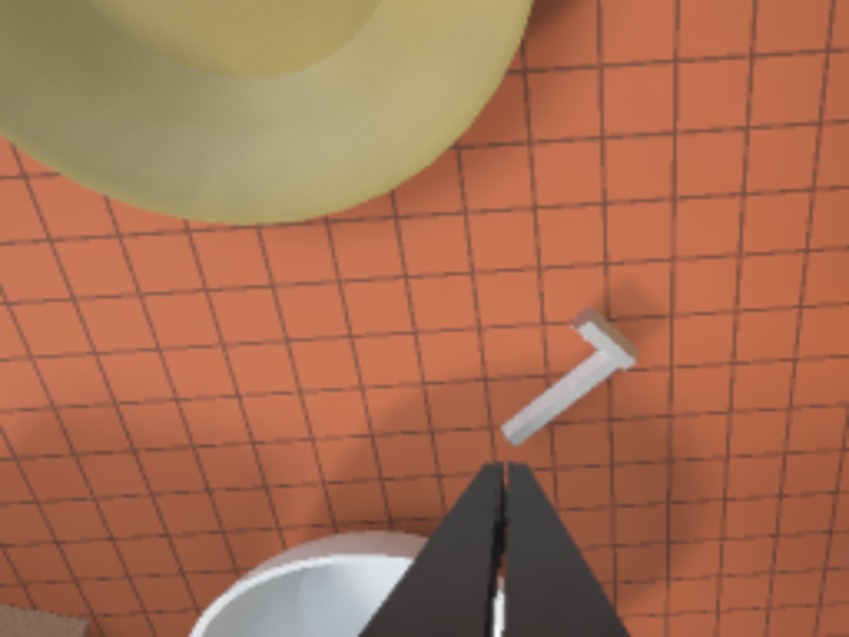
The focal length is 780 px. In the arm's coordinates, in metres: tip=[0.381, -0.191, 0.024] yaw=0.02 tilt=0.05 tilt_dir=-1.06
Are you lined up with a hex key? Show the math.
Hex key: pixel (578, 379)
Going straight down, the gripper lands at: (512, 262)
Error right in the picture ≈ 0.019 m
Error up in the picture ≈ -0.038 m
Picture right, in the arm's axes = (cos(yaw), sin(yaw)) = (cos(0.02), sin(0.02)) = (1.000, 0.020)
Picture up, in the arm's axes = (-sin(yaw), cos(yaw)) = (-0.020, 1.000)
Move = error right × picture right + error up × picture up = 0.019 × (1.000, 0.020) + (-0.038) × (-0.020, 1.000) = (0.020, -0.038) m
New position = tip + move = (0.381, -0.191) + (0.020, -0.038) = (0.401, -0.229) m
Distance to move = √(0.020² + (-0.038)²) = 0.043 m
Lined up (within 0.02 m)? 0.043 ≥ 0.02, so no
